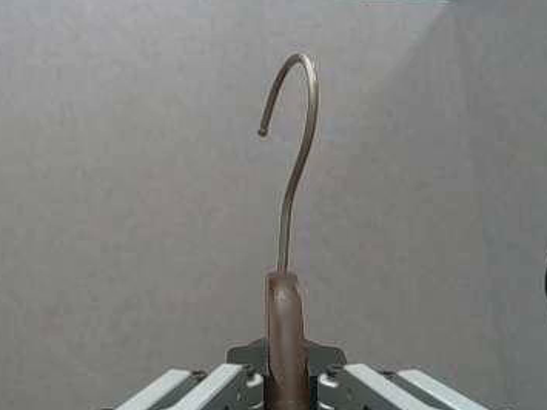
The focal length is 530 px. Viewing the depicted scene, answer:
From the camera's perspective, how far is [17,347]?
1141 mm

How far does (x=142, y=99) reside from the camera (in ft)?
4.46

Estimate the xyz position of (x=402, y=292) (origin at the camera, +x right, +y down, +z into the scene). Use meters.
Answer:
(0.337, 0.227, 1.391)

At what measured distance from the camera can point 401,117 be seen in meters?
1.53

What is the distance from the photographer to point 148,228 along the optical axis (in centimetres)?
127.6

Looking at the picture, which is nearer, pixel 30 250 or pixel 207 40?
pixel 30 250

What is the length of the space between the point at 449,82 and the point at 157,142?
2.896 feet

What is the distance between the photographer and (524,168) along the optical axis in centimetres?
132.3

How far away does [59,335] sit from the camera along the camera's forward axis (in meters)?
1.17

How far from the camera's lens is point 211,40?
4.746 feet

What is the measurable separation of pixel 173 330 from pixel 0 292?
396mm

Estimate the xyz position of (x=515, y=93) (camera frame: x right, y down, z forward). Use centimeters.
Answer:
(60.8, -28.1, 135.3)

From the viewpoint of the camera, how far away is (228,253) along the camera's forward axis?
1.31 m

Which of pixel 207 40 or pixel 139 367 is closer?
pixel 139 367

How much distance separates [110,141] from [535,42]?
1.06 m

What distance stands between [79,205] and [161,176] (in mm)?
208
